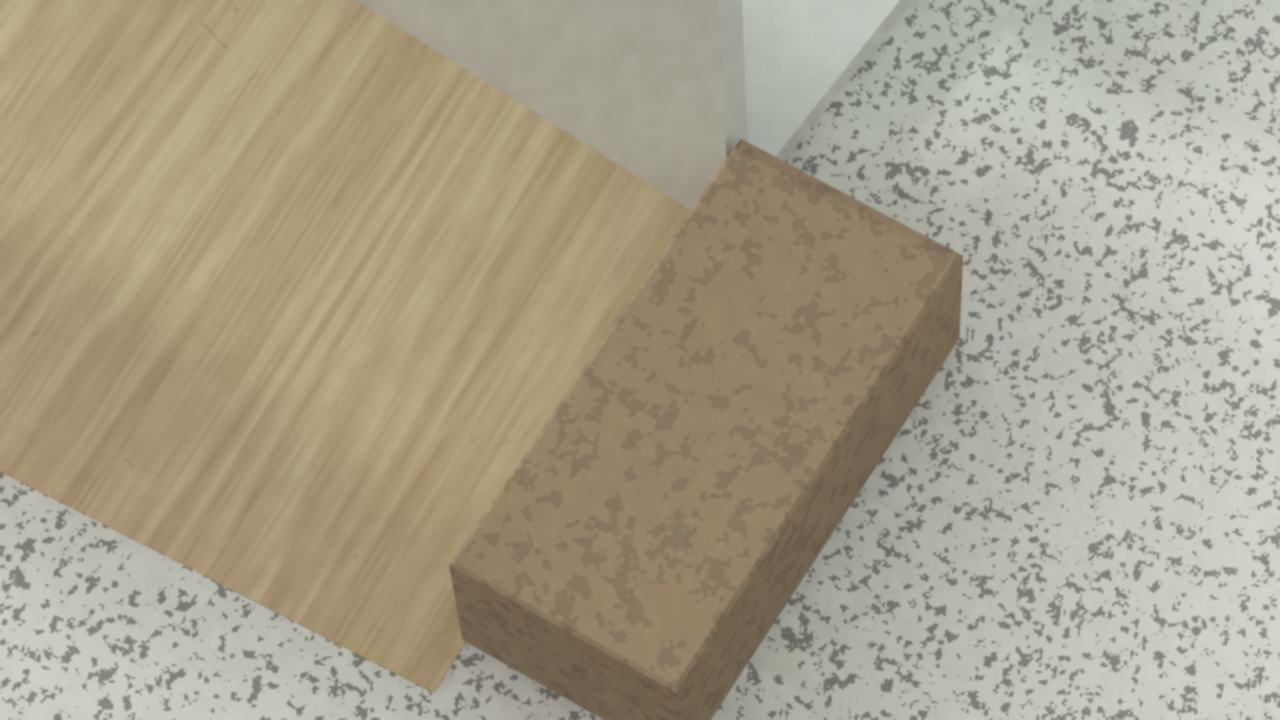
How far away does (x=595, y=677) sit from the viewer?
3.032 feet

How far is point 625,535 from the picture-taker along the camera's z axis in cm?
91.9

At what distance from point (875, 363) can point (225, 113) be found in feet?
0.492

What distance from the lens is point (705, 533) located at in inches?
36.15

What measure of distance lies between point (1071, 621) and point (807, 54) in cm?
12.6

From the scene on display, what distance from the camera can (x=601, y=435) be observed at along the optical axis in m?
0.927

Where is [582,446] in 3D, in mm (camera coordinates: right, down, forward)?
(-10, 16, 926)

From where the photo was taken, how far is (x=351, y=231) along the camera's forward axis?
0.988m

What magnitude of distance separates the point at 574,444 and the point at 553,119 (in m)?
0.093

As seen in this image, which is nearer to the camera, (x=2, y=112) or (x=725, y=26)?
(x=725, y=26)

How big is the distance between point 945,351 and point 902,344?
3.5cm

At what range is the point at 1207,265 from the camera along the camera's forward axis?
0.979 meters

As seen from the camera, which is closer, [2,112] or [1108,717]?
[1108,717]

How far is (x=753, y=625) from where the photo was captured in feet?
3.066

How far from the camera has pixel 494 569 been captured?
3.007 feet

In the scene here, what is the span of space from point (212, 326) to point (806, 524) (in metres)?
0.127

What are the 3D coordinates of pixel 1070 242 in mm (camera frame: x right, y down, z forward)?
(83, -23, 982)

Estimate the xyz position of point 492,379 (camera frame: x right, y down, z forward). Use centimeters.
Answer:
(-2.8, 0.4, 97.4)

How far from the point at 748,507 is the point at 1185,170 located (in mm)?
126

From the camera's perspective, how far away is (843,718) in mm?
942

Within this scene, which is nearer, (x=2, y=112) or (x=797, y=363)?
(x=797, y=363)
